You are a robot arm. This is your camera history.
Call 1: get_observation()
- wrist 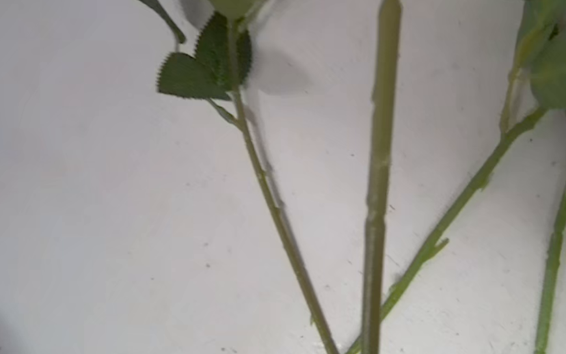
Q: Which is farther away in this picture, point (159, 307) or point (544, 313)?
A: Looks like point (159, 307).
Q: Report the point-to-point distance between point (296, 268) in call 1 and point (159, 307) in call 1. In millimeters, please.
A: I get 87 millimetres.
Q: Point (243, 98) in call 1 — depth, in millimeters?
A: Roughly 270 millimetres.
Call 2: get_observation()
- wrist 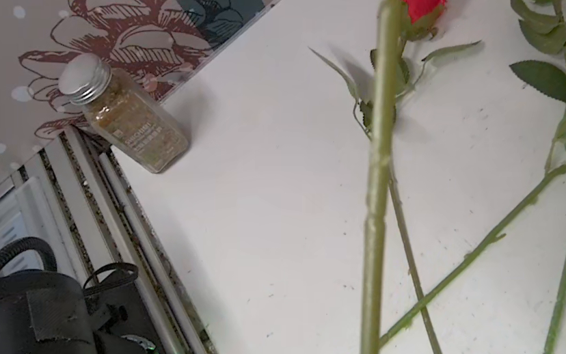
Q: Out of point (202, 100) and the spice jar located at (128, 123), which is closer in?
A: The spice jar located at (128, 123) is in front.
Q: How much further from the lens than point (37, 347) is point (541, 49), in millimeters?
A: It's 73 millimetres farther away.
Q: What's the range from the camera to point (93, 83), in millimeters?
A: 435 millimetres from the camera.
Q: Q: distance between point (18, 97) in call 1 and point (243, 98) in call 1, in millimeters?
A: Roughly 157 millimetres.
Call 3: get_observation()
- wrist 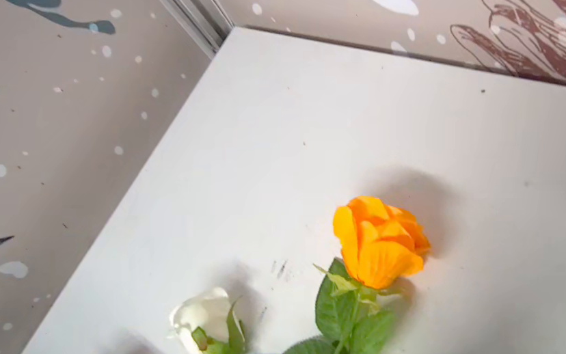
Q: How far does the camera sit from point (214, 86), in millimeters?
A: That's 556 millimetres.
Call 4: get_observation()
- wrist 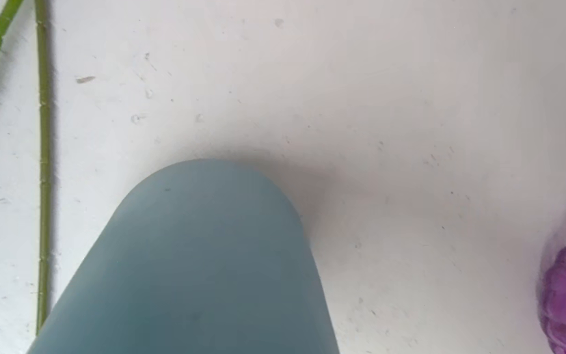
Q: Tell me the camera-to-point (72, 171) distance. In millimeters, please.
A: Close to 260 millimetres.
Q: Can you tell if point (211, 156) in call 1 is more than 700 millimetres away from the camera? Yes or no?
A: No.
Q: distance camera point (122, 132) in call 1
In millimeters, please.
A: About 299 millimetres from the camera.
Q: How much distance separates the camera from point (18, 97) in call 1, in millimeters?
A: Roughly 334 millimetres.
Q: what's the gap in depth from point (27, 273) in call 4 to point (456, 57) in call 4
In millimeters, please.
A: Around 54 millimetres deeper.
